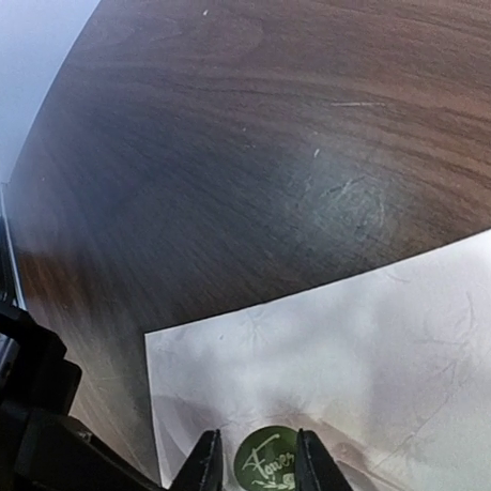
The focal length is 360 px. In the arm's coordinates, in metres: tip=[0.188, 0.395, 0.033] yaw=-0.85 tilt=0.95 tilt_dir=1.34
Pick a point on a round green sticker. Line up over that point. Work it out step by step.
Round green sticker: pixel (267, 471)
Spot straight below the gripper: (289, 439)
Error right in the picture ≈ -0.009 m
Error up in the picture ≈ -0.012 m
Picture right, in the arm's axes = (cos(yaw), sin(yaw)) = (cos(-0.85), sin(-0.85)) = (0.660, -0.751)
Picture up, in the arm's axes = (-sin(yaw), cos(yaw)) = (0.751, 0.660)
Move = error right · picture right + error up · picture up = -0.009 · (0.660, -0.751) + (-0.012) · (0.751, 0.660) = (-0.015, -0.001) m
Goal = tip + move = (0.188, 0.395) + (-0.015, -0.001) = (0.173, 0.394) m
Length of the move = √((-0.015)² + (-0.001)²) = 0.015 m
Lined up before the move (within 0.02 m)? 0.015 < 0.02, so yes
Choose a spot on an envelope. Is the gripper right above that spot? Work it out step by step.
Envelope: pixel (386, 354)
Spot straight below the gripper: (289, 439)
Error right in the picture ≈ 0.030 m
Error up in the picture ≈ 0.025 m
Picture right, in the arm's axes = (cos(yaw), sin(yaw)) = (cos(-0.85), sin(-0.85)) = (0.660, -0.751)
Picture up, in the arm's axes = (-sin(yaw), cos(yaw)) = (0.751, 0.660)
Move = error right · picture right + error up · picture up = 0.030 · (0.660, -0.751) + 0.025 · (0.751, 0.660) = (0.039, -0.006) m
Goal = tip + move = (0.188, 0.395) + (0.039, -0.006) = (0.227, 0.389) m
Length of the move = √(0.039² + (-0.006)²) = 0.039 m
Lined up (within 0.02 m)? 0.039 ≥ 0.02, so no
